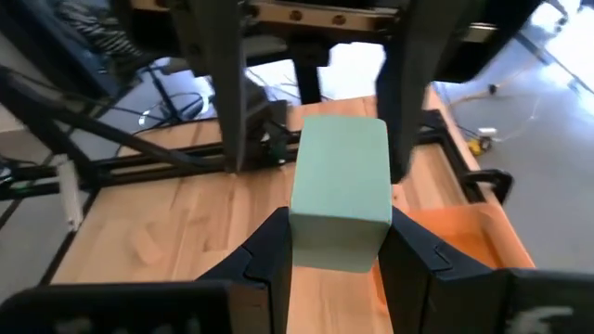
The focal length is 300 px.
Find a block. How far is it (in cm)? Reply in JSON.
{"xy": [341, 196], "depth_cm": 9.1}
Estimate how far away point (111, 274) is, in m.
0.515
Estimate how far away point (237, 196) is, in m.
0.593
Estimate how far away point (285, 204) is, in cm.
56.1
